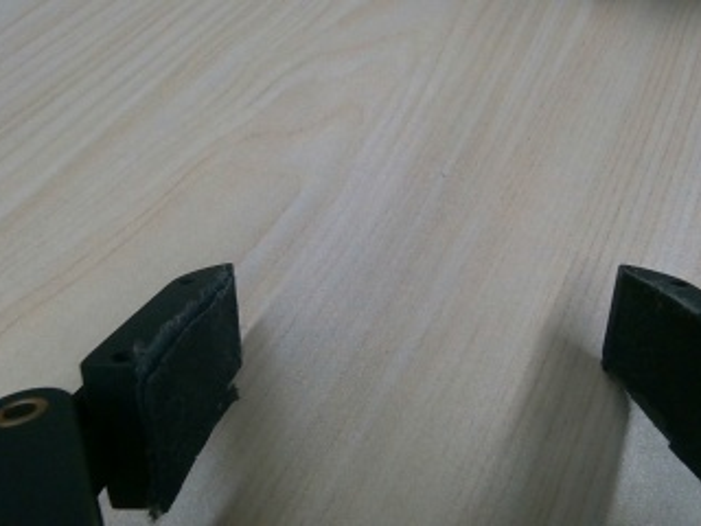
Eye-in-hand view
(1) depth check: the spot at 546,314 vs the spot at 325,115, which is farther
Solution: The spot at 325,115 is further.
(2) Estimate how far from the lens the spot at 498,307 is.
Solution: 10.7 centimetres, roughly.
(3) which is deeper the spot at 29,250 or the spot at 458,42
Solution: The spot at 458,42 is more distant.
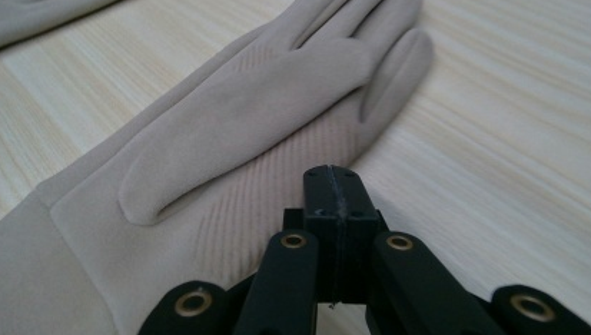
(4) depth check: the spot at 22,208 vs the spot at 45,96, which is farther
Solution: The spot at 45,96 is further.
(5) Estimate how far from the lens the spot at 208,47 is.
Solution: 15.9 centimetres, roughly.
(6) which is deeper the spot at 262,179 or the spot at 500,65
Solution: The spot at 500,65 is more distant.
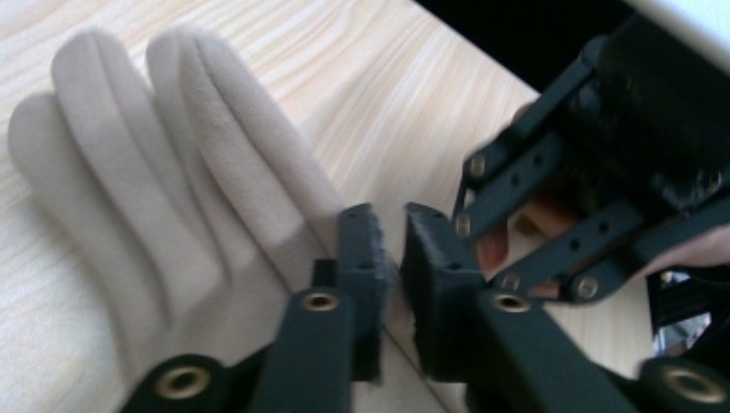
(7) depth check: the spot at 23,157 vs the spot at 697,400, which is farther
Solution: The spot at 23,157 is further.
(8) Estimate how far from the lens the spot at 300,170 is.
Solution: 11.8 centimetres, roughly.
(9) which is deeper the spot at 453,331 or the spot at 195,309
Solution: The spot at 195,309 is more distant.
